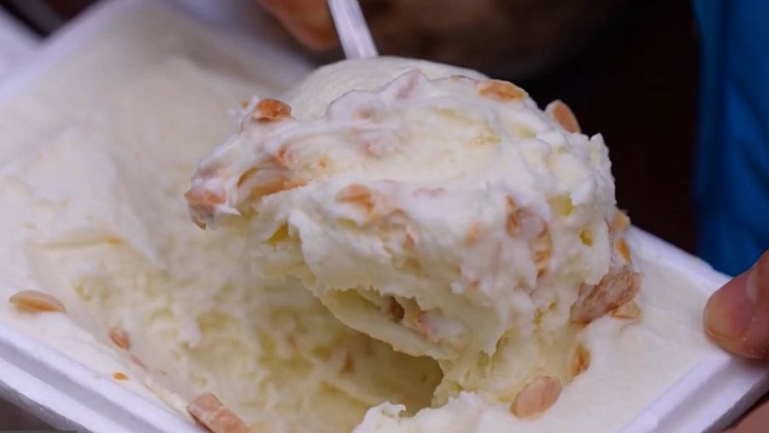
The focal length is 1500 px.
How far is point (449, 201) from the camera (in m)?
0.254
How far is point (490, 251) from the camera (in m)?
0.253
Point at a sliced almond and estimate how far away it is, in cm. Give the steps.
Pixel: (606, 295)
Opposite edges: (571, 317), (640, 274)
Size in the image = sqrt((640 - 571)**2 + (317 - 274)**2) = 81 px
Physical size ~ 1.5 cm
Distance = focal length * physical size / size in the image = 1500 * 1.5 / 81 = 27.8 cm
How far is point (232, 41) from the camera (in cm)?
34.3
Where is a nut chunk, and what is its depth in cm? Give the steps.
Pixel: (37, 301)
Opposite edges: (9, 298), (63, 306)
Size in the image = sqrt((63 - 9)**2 + (306 - 298)**2) = 55 px
Physical size ~ 1.0 cm
Distance = focal length * physical size / size in the image = 1500 * 1.0 / 55 = 27.3 cm
